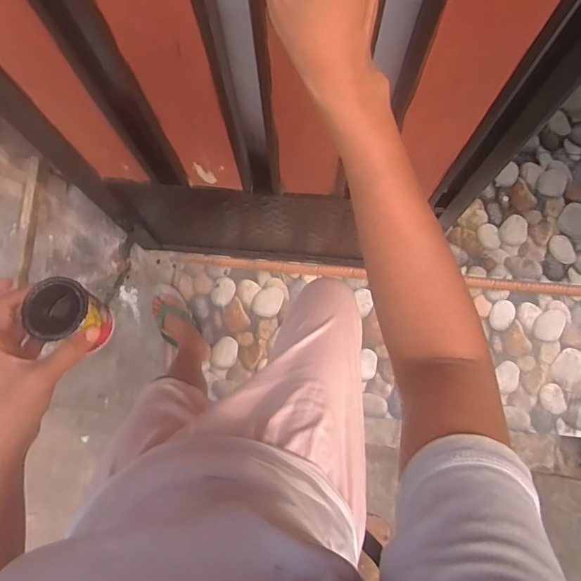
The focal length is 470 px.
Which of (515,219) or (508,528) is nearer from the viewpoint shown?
(508,528)

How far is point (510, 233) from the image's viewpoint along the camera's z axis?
1.35 m

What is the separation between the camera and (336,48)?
26.8 centimetres

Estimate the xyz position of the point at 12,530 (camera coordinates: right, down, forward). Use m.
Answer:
(-0.231, 0.200, 0.393)

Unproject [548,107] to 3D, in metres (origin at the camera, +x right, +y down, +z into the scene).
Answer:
(0.308, -0.218, 0.564)

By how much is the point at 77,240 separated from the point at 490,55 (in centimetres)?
138.6

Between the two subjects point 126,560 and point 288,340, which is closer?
point 126,560

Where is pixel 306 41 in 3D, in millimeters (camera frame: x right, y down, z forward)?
(9, -142, 268)

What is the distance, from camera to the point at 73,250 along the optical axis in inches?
60.55

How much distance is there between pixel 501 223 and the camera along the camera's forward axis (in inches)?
53.79

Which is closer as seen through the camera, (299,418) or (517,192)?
(299,418)

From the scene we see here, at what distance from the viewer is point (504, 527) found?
22.2 centimetres

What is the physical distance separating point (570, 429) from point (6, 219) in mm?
1854

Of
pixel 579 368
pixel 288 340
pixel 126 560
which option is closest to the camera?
pixel 126 560

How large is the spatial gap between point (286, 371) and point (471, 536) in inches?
17.56

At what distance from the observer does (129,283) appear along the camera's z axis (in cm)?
145.0

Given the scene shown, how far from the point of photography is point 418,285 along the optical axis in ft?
1.05

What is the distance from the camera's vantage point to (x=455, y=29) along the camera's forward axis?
461mm

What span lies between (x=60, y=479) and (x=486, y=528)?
1.37 m

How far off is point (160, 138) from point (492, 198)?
1009 mm

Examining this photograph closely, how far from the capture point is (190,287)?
137.8cm

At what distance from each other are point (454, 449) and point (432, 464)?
1.5 cm

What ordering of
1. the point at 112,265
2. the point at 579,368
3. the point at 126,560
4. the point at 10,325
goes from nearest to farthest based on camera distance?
the point at 126,560 → the point at 10,325 → the point at 579,368 → the point at 112,265
